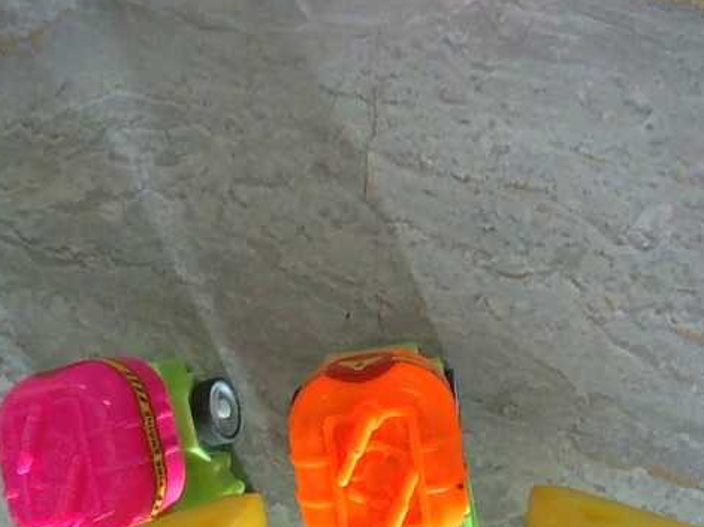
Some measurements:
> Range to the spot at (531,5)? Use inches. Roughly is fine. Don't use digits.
four inches
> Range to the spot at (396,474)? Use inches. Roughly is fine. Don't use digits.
three inches
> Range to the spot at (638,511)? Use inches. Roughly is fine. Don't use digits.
three inches
